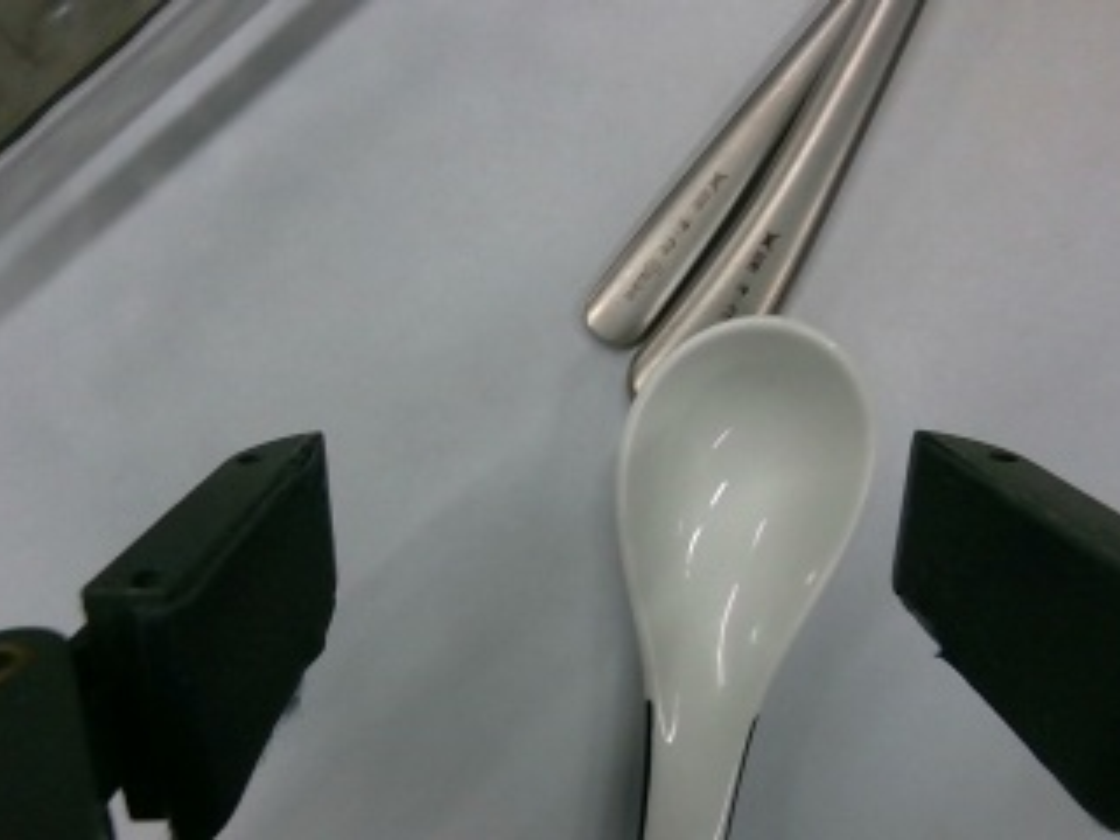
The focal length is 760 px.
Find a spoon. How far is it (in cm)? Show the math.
Location: (743, 460)
Edges: (745, 320), (745, 743)
Apparent size = 743 - 320 = 423 px
Real size ≈ 7.3 cm
Distance from the camera = focal length * real size / apparent size = 760 * 7.3 / 423 = 13.1 cm
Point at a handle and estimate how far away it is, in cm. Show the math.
Location: (743, 278)
Edges: (761, 185), (819, 224)
Apparent size = sqrt((819 - 761)^2 + (224 - 185)^2) = 70 px
Real size ≈ 1.3 cm
Distance from the camera = focal length * real size / apparent size = 760 * 1.3 / 70 = 14.1 cm
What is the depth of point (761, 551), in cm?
13.2
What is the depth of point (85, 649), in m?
0.064
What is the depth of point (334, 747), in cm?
13.7
